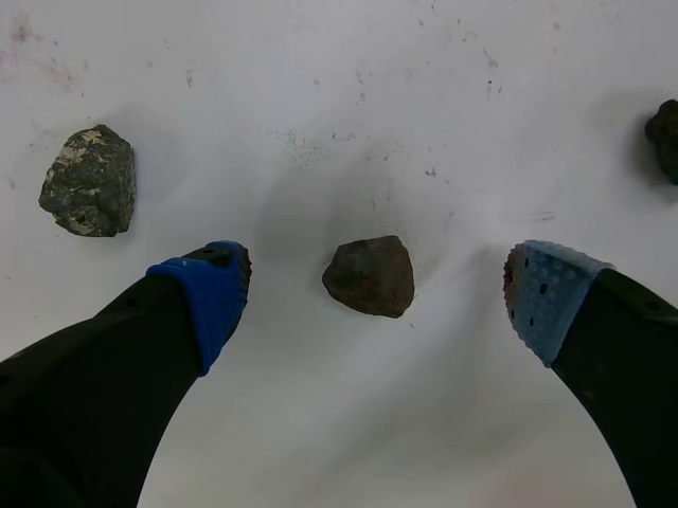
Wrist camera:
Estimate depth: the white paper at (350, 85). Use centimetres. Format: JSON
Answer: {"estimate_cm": 10.6}
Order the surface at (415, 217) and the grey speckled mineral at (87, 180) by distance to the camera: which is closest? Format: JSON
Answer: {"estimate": "grey speckled mineral at (87, 180)"}
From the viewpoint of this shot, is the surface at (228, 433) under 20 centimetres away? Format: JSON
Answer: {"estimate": true}
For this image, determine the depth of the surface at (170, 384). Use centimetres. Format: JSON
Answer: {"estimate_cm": 8.8}
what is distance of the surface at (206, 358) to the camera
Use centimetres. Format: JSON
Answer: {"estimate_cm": 9.9}
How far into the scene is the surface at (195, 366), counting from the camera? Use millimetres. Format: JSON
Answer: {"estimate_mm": 98}
